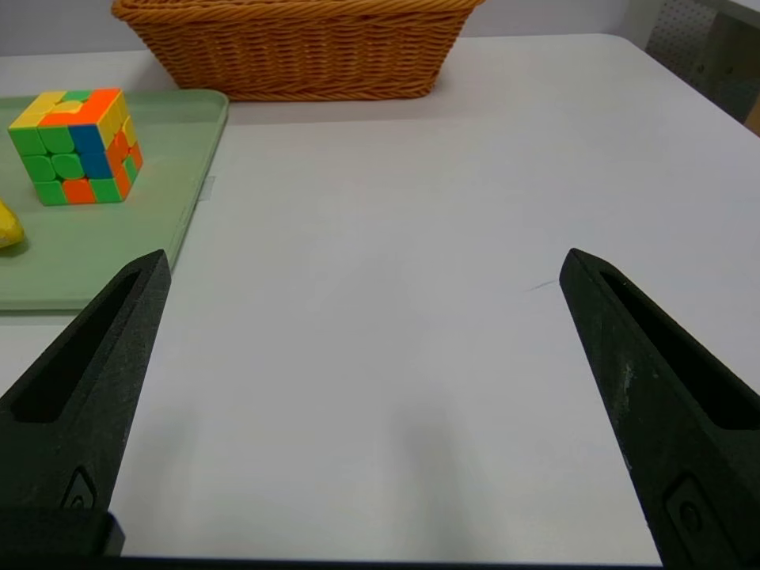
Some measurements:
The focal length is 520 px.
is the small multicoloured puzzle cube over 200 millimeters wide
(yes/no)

no

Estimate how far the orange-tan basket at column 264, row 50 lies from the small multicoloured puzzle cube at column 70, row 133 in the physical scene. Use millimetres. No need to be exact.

181 millimeters

